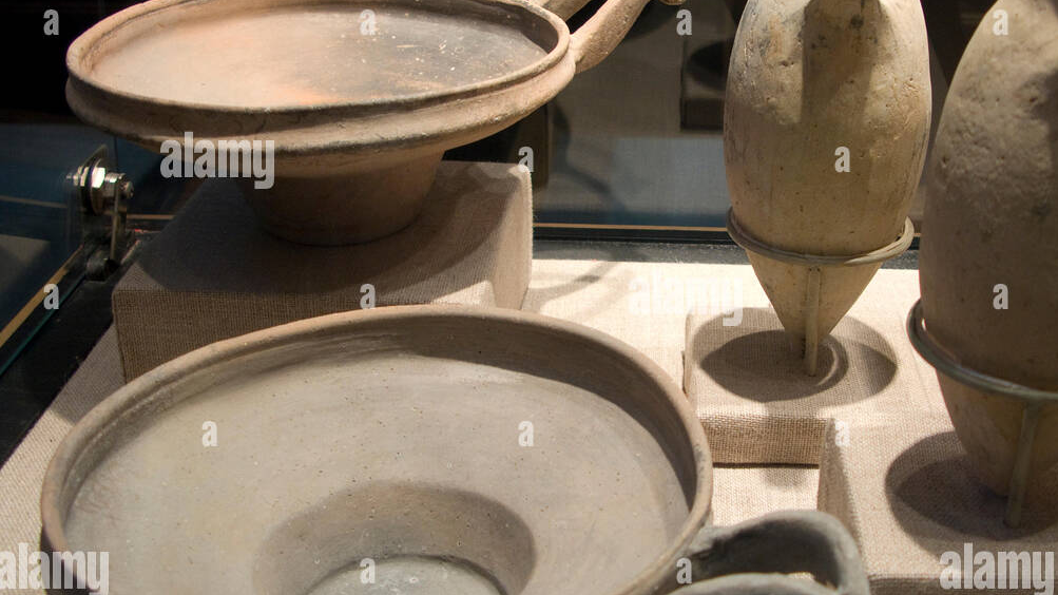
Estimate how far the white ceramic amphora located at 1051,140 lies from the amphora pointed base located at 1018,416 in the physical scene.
4.3 inches
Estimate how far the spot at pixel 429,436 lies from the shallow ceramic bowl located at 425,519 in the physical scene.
1.3 inches
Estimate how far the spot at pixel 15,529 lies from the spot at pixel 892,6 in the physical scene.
15.8 inches
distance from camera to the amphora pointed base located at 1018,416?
26.6 inches
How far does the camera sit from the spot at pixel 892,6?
29.5 inches
